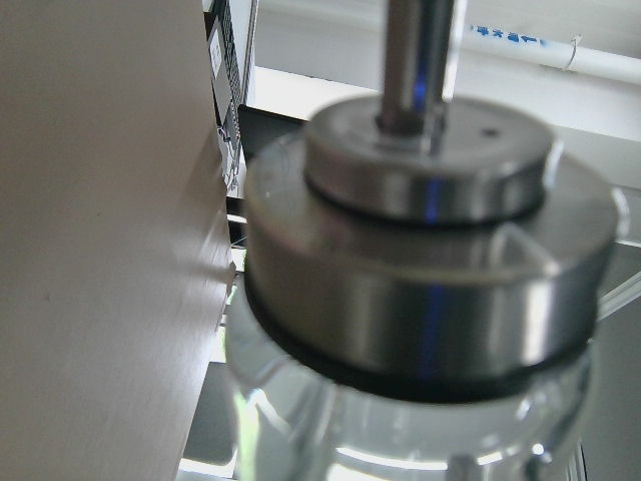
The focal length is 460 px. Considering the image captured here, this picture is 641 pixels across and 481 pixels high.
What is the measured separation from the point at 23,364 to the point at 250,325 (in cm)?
18.9

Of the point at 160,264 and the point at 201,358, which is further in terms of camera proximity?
the point at 201,358

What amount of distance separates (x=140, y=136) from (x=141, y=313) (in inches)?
9.31

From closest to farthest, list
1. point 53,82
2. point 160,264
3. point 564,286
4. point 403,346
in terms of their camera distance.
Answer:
point 403,346 < point 53,82 < point 564,286 < point 160,264

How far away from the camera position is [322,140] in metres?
0.35

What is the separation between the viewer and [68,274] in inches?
16.00

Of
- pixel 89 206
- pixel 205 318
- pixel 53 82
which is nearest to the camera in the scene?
pixel 53 82

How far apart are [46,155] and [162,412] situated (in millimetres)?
588

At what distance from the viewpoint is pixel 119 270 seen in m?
0.51

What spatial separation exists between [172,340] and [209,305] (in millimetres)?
247

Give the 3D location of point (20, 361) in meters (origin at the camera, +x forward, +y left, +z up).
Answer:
(0.359, 0.234, -0.095)

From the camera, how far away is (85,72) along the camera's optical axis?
375 mm

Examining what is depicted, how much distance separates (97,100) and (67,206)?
0.316ft

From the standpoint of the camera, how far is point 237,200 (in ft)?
3.44

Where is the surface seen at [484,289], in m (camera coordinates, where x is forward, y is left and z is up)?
(0.287, -0.101, -0.031)

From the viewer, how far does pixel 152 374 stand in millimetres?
707

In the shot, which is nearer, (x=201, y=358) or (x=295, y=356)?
(x=295, y=356)

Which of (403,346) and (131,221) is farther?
(131,221)

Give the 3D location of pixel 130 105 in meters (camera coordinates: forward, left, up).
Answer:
(0.467, 0.193, 0.135)

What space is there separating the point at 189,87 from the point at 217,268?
0.49 metres

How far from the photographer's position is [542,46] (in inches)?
89.36

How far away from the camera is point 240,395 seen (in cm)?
34.4

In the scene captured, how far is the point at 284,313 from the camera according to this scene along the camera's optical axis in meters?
0.31
